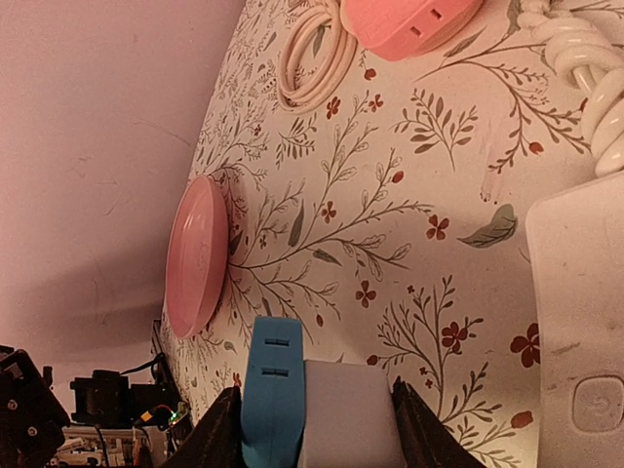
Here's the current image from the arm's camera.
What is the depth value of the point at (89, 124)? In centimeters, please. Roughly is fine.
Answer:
The camera is 48cm from the point at (89, 124).
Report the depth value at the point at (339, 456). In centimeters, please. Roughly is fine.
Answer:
It's about 7cm away.
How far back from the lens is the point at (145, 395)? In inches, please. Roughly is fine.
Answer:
About 16in from the camera.
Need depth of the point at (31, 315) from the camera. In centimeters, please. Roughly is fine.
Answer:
48cm from the camera.
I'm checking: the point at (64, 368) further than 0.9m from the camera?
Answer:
nope
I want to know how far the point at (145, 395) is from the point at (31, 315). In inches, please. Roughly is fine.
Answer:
Approximately 13in.
